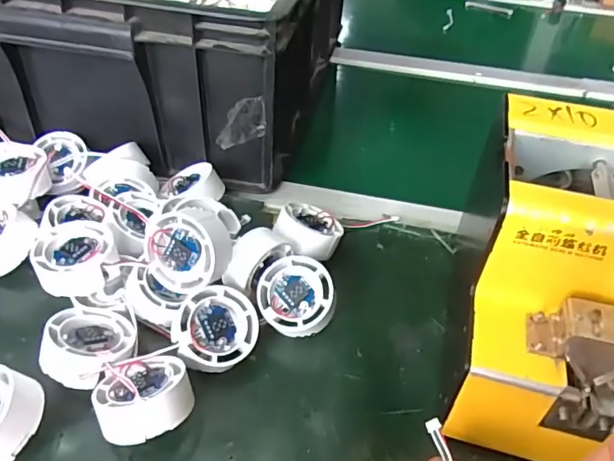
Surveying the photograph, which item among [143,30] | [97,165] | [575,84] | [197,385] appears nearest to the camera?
[197,385]

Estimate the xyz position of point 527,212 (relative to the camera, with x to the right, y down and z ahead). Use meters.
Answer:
(0.111, -0.009, 0.258)

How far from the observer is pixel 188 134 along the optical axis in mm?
468

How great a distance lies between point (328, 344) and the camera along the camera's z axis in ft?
1.20

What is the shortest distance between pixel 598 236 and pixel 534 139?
0.09 m

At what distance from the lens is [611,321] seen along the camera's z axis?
25.9cm

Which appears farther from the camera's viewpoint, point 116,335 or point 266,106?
point 266,106

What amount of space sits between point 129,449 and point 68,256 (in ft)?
0.45

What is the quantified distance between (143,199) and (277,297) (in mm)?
152

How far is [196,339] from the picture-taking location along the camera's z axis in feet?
1.09

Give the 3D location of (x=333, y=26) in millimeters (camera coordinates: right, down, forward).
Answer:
(38, -293, 736)

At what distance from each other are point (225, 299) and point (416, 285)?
155 mm

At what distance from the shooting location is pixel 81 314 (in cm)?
34.6

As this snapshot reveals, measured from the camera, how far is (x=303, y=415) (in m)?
0.32

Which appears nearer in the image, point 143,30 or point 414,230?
point 143,30

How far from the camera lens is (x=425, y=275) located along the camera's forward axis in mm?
419

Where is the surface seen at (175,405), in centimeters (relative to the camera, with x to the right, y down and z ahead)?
(-7.6, 10.0, 29.3)

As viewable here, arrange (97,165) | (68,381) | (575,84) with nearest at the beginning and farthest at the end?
1. (68,381)
2. (97,165)
3. (575,84)

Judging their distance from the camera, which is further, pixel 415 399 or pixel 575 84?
pixel 575 84

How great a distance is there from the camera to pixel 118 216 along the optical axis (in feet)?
1.32

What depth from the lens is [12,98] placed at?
49.9cm

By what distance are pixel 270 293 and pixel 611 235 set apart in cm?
21.4

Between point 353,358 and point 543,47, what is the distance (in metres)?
0.86
